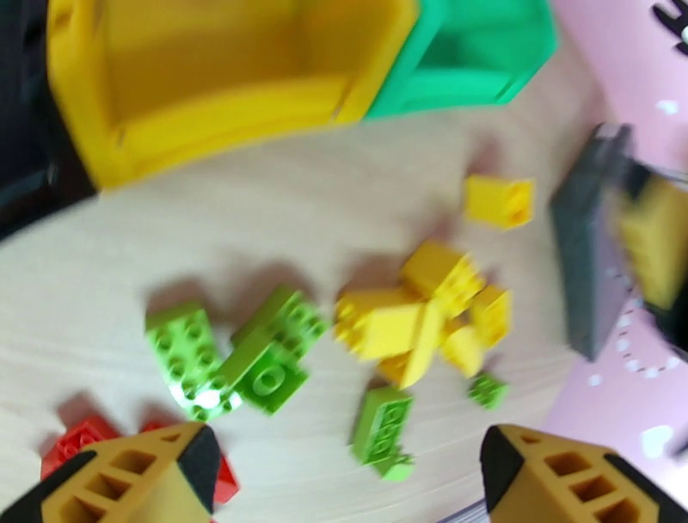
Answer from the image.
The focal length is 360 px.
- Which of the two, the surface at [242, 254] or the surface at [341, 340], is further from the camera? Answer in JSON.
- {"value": "surface at [341, 340]"}
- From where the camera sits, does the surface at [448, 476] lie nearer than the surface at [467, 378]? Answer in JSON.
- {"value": false}
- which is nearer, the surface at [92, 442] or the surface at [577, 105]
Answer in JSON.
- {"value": "surface at [92, 442]"}
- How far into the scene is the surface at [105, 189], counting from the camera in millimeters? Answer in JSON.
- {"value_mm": 110}
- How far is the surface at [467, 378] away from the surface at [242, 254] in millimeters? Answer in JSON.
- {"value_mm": 256}
